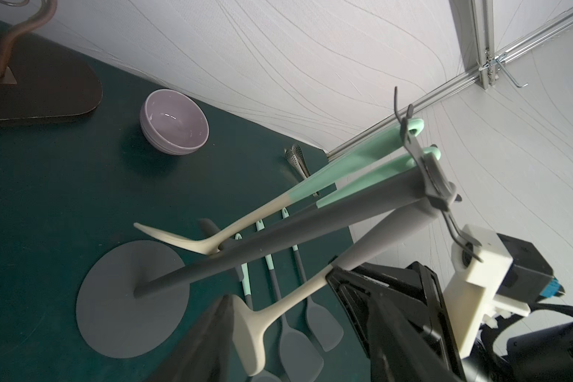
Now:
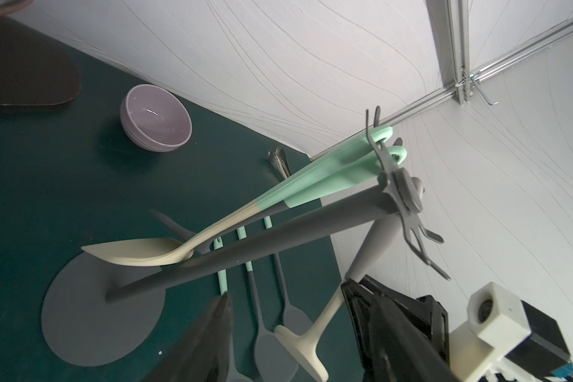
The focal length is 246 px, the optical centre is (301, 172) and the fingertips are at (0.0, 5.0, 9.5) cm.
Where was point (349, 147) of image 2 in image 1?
[375, 140]
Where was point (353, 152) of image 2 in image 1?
[379, 144]
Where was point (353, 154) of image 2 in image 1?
[379, 146]
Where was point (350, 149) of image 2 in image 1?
[375, 141]
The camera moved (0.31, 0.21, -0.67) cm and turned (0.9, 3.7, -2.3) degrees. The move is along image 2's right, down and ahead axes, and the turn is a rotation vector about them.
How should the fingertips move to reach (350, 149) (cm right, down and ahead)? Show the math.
Same point in image 1: (375, 141)
Lens distortion: small
Without the rotation = (375, 141) rotated by (-0.9, -3.7, 2.3) degrees = (359, 148)
Disparity in x = 359 - 350 = 9 px, too small to triangulate
Depth by eye ≈ 14.9 cm
Right of the camera = (x - centre x) · depth / focal length = (350 - 301) · 14.9 / 246 = 3.0 cm
Down from the camera = (y - centre y) · depth / focal length = (149 - 172) · 14.9 / 246 = -1.4 cm
From the fingertips = (right, down, depth) - fingertips = (3.0, -1.4, 14.9) - (0.0, 5.0, 9.5) = (3.0, -6.4, 5.4) cm
Would closing now pinch that exact spot? no
